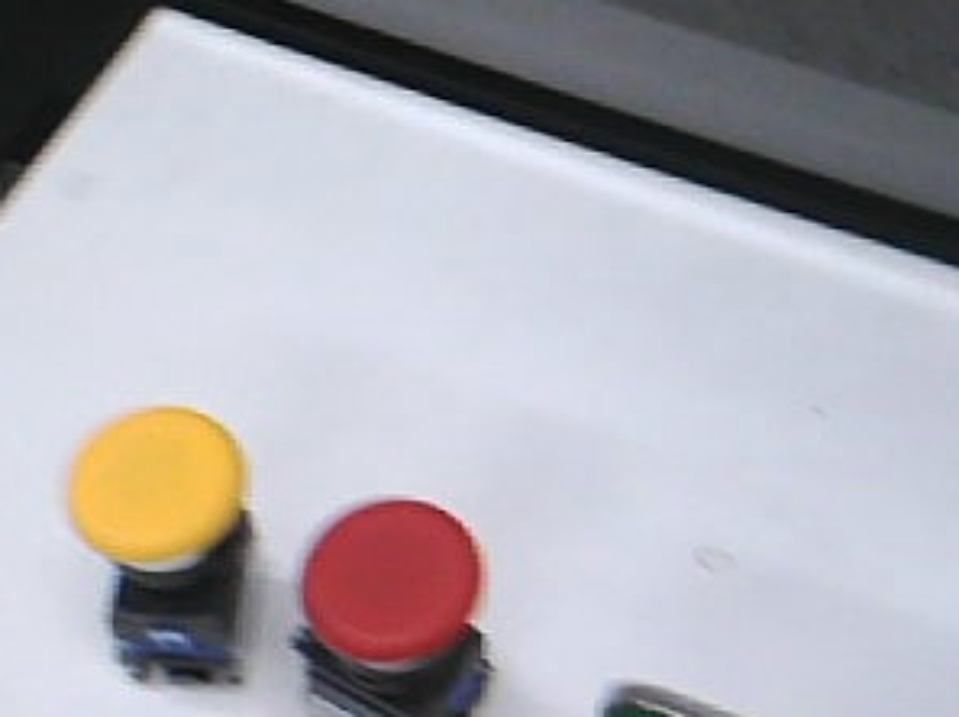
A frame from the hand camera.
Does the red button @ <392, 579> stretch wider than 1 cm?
Yes.
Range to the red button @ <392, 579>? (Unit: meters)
It's about 0.329 m away.
